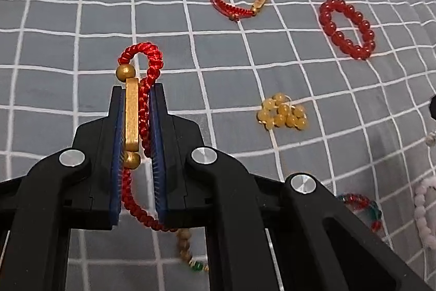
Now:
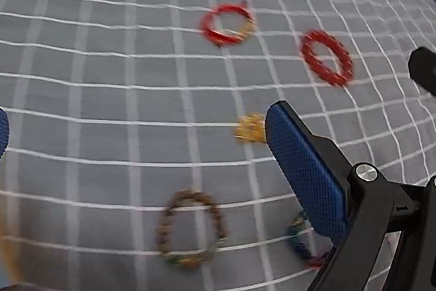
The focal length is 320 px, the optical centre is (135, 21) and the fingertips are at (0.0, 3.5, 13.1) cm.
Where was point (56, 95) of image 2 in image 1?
[52, 87]
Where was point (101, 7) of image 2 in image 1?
out of view
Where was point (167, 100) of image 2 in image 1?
[179, 85]
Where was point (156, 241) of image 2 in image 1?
[178, 247]
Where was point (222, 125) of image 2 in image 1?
[243, 110]
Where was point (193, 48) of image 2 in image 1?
[204, 23]
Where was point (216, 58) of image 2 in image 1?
[230, 34]
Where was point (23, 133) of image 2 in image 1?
[16, 134]
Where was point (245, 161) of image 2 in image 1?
[271, 149]
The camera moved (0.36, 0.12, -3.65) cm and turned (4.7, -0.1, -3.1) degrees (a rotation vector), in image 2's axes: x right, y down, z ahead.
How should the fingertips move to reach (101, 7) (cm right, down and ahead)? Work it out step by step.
Same point in image 1: out of view, so can't triangulate
Depth by eye ~ 35.7 cm
Right of the camera = (x - centre x) * depth / focal length = (101 - 135) * 35.7 / 320 = -3.8 cm
Down from the camera = (y - centre y) * depth / focal length = (7 - 21) * 35.7 / 320 = -1.6 cm
From the fingertips = (right, down, depth) - fingertips = (-3.8, -1.6, 35.7) - (0.0, 3.5, 13.1) = (-3.8, -5.1, 22.6) cm
Would the fingertips close on that exact spot? no
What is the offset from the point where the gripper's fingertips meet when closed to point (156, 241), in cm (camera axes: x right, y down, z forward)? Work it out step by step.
Same point in image 1: (178, 247)
Lens distortion: significant, but it mostly cancels in the depth
Without the rotation = (178, 247) rotated by (-4.7, 0.1, 3.1) degrees = (168, 291)
Parallax in y = 291 - 241 = 50 px
Pixels from centre = 291 - 21 = 270 px
Depth = (focal length * move down - pixels from centre * move ahead) / parallax = (320 * 0.12 - 270 * (-3.65)) / 50 = (38.4 - (-985.5)) / 50 = 1023.9 / 50 = 20.5 cm
Right of the camera ~ 1.6 cm
Down from the camera ~ 17.1 cm
From the fingertips = (right, down, depth) - fingertips = (1.6, 17.1, 20.5) - (0.0, 3.5, 13.1) = (1.6, 13.6, 7.4) cm
Would the fingertips close on that exact spot? no
